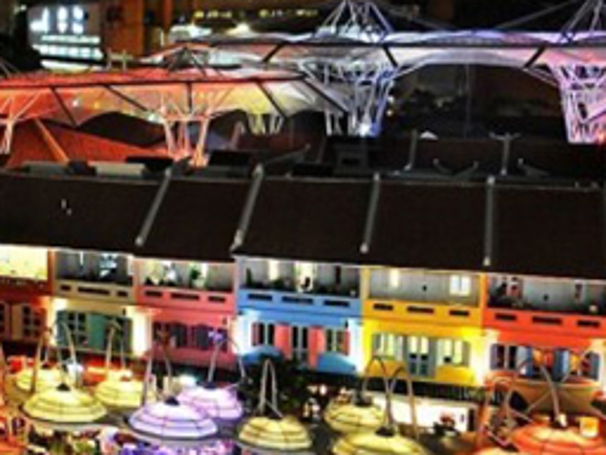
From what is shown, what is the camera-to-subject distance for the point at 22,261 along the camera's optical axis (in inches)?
1666

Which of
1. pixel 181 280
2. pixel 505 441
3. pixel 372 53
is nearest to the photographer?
pixel 505 441

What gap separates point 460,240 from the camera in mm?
38292

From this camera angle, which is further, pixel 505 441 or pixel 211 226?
pixel 211 226

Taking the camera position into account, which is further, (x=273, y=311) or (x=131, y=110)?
(x=131, y=110)

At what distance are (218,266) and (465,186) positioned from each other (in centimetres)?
796

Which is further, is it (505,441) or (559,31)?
(559,31)

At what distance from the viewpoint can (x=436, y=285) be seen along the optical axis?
125 ft

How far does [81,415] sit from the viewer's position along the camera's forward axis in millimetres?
36149

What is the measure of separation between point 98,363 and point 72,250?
3770mm

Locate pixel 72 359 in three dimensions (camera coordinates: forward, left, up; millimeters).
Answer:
(38361, 7015, -4005)

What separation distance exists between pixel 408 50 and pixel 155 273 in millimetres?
35664

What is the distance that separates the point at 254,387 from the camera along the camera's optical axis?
3822 cm

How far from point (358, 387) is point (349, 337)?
1523mm

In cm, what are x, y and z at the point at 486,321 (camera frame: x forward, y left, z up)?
(3744, -522, -269)

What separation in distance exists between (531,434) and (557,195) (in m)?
8.31

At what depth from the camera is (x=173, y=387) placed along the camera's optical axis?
38.1 meters

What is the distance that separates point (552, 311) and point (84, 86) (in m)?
39.1

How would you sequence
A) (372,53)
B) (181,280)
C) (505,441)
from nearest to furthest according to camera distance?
(505,441) → (181,280) → (372,53)

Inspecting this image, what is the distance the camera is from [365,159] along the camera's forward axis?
52.6 m

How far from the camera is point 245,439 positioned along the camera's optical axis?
3461 cm

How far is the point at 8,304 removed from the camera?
139ft

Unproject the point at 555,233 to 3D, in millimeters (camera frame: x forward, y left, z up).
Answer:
(38159, -7260, -181)
